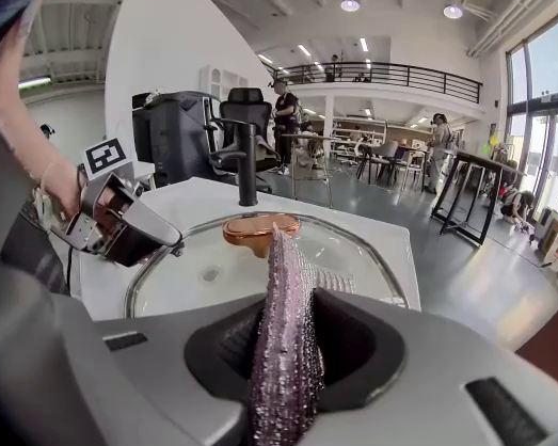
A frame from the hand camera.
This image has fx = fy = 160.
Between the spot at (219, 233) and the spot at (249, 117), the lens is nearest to the spot at (219, 233).
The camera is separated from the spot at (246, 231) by 0.14 m.
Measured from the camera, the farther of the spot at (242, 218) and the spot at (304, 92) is the spot at (304, 92).
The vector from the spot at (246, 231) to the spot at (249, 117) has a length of 1.65 m.
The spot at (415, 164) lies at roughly 2.11 m from the camera.
